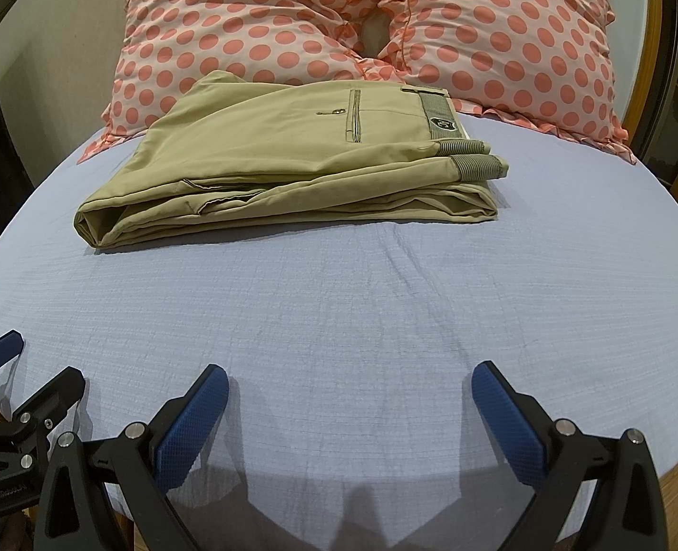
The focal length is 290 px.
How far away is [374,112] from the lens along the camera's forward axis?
9.05 inches

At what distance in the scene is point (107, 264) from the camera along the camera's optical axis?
0.544ft

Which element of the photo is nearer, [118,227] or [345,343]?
[345,343]

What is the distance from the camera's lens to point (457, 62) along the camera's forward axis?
0.28 m

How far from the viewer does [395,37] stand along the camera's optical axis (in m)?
0.34

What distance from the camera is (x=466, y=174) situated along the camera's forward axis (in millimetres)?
160

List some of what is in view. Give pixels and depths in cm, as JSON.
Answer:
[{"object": "pants", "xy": [440, 124], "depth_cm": 22.6}]

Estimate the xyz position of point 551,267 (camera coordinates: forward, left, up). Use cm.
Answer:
(14.6, -12.9, 0.6)

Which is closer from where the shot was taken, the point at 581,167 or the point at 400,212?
the point at 400,212

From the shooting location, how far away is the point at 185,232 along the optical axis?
6.80 inches

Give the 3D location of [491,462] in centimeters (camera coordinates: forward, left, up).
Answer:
(8.6, -5.8, -7.2)

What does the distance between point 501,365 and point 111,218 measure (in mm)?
263

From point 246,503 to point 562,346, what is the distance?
159 mm

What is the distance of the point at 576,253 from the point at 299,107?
0.26 metres

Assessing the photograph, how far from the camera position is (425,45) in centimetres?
29.0

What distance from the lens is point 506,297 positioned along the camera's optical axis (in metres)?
0.13

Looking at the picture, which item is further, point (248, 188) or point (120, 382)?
point (248, 188)

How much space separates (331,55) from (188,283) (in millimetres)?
363
